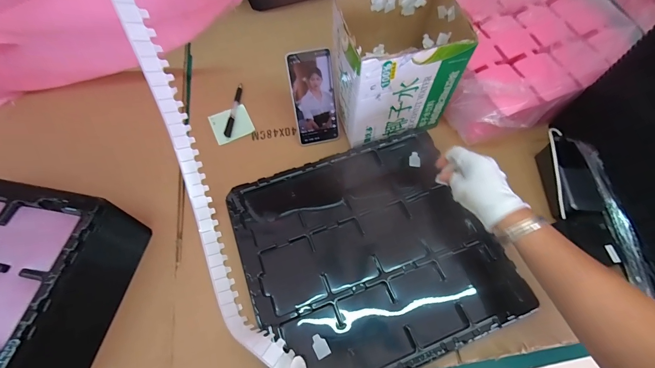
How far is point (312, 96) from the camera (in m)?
0.551
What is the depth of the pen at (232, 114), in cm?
62.9
